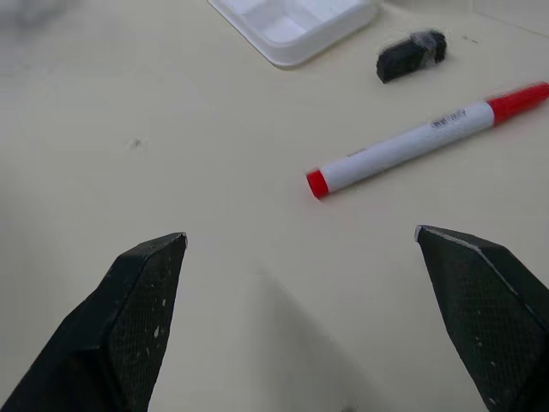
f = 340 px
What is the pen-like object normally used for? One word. Writing
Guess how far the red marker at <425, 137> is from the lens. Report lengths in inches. 6.5 inches
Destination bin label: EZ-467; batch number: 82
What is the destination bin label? The destination bin label is EZ-467.
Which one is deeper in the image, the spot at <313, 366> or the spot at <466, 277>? The spot at <313, 366>
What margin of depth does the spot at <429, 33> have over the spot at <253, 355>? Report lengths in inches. 2.5 inches
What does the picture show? A robot gripper's two dark fingers are over a pale surface with a red-capped marker, a small dark block and part of a white plastic tray.
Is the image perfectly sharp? No, it looks somewhat soft and blurry.
